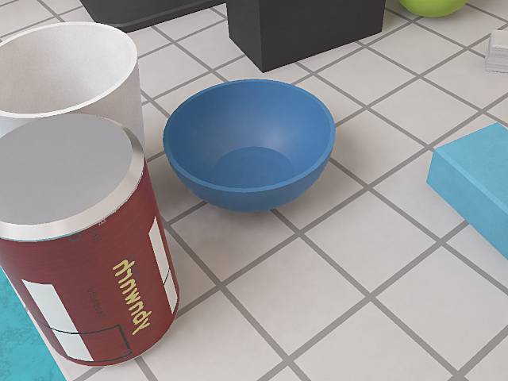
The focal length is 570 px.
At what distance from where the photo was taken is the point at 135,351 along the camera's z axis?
0.930ft

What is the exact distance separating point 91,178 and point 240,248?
0.429ft

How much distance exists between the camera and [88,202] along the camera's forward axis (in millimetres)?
218

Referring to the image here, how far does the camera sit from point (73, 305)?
0.801 feet

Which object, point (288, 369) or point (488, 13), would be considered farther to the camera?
point (488, 13)

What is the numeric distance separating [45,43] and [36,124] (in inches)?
3.72

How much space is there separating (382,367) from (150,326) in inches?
4.60

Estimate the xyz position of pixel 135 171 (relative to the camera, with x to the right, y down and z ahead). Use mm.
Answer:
(-48, -8, 231)

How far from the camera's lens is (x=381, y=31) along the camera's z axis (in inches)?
19.26

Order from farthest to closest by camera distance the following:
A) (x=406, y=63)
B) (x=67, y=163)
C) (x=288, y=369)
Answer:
(x=406, y=63)
(x=288, y=369)
(x=67, y=163)

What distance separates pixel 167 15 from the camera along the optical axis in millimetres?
520

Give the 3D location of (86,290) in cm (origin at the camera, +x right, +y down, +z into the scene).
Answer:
(-7.0, 4.2, 23.8)

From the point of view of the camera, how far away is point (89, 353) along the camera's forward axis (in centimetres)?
27.5

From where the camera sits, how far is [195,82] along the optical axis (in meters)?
0.46

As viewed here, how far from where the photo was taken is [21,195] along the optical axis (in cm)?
22.2

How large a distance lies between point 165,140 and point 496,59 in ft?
0.88

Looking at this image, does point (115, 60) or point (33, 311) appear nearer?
point (33, 311)
